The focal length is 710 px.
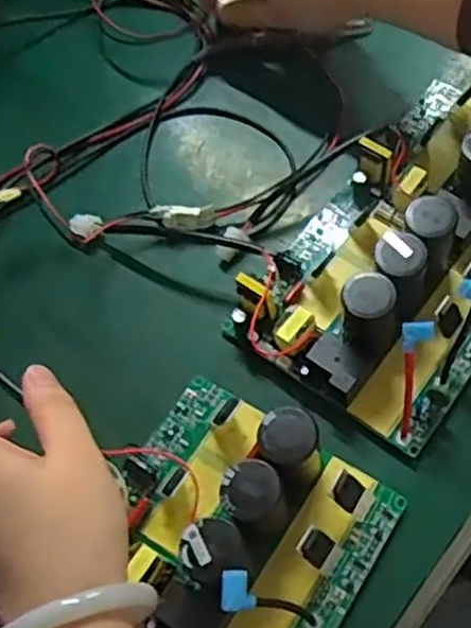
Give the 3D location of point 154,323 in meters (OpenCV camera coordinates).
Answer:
(-0.048, 0.006, 0.445)

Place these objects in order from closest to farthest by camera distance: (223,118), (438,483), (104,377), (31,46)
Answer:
(438,483), (104,377), (223,118), (31,46)

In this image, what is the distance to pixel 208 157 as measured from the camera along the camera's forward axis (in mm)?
499

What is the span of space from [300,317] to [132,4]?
1.049ft

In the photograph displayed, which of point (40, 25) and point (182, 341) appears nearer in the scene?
point (182, 341)

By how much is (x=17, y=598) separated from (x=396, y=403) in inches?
8.16

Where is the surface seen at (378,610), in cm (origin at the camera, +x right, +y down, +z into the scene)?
(7.2, 14.9, 35.1)

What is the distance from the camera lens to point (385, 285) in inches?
14.47

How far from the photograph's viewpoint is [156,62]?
53.8cm

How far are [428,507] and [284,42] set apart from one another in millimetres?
345

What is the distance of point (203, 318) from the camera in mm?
441

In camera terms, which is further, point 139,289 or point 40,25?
point 40,25

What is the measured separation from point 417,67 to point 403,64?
1.1cm

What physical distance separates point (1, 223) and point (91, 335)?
0.328ft

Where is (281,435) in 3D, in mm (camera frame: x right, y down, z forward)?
(23, 59, 342)

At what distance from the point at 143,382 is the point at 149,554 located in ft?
0.347

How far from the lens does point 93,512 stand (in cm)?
29.1

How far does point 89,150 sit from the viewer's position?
504 millimetres

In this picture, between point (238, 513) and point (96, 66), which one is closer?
point (238, 513)

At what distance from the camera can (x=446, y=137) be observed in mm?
465

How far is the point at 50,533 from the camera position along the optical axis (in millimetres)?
278

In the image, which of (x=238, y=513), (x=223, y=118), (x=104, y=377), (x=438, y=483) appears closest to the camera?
(x=238, y=513)

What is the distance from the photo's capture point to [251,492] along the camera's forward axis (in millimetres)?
332
